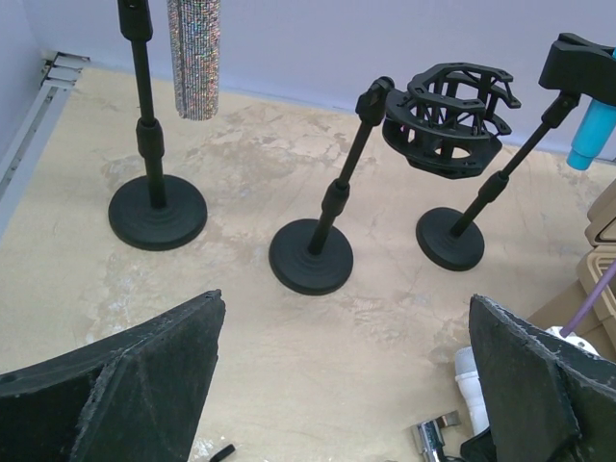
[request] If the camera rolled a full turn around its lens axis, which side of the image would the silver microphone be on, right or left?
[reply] Left.
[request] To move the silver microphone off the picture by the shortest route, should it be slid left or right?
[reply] Left.
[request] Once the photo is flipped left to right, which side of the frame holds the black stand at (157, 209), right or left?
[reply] Right.
